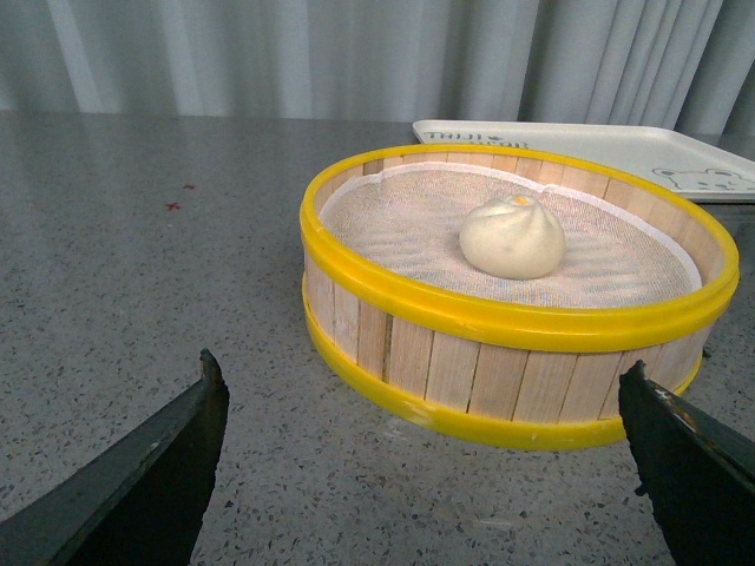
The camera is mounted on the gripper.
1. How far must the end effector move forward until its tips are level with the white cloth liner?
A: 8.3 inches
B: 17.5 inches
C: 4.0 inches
A
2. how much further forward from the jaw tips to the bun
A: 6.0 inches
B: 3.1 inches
A
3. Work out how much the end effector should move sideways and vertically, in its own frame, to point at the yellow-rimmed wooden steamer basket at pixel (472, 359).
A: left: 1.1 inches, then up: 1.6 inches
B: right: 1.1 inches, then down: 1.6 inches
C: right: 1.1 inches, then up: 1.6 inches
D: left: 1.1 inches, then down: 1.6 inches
B
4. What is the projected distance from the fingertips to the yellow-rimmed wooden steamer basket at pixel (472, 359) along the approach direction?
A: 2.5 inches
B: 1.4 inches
A
